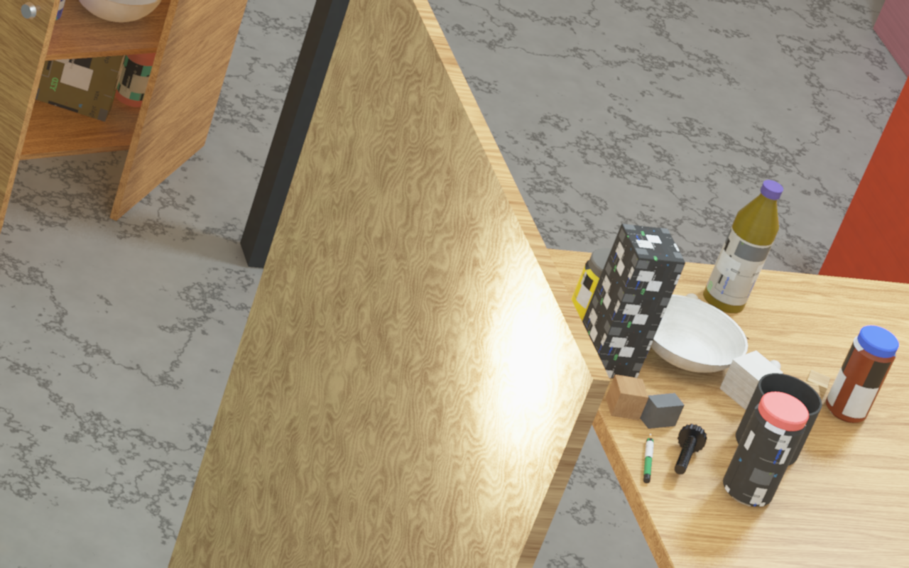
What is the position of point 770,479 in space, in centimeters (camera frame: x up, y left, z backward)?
(-25.3, -40.9, -359.4)

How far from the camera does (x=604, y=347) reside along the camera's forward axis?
3733 mm

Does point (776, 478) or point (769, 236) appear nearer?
point (776, 478)

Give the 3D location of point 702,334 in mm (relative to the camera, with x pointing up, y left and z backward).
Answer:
(-72, -350, -3912)

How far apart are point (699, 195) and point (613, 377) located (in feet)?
7.301

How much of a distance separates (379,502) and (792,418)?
0.553m

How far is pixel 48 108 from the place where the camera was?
17.629 feet

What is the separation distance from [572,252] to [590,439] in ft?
3.552

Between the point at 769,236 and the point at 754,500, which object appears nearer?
the point at 754,500

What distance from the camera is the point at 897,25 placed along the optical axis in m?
6.722

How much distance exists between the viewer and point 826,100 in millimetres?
6437

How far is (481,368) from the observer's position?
315.4cm

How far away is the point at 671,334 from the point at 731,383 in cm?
13.0

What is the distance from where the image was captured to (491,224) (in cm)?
316.3

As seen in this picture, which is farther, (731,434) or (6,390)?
(6,390)

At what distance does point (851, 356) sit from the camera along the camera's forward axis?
381.6cm

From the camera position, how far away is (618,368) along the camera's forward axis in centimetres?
376.2
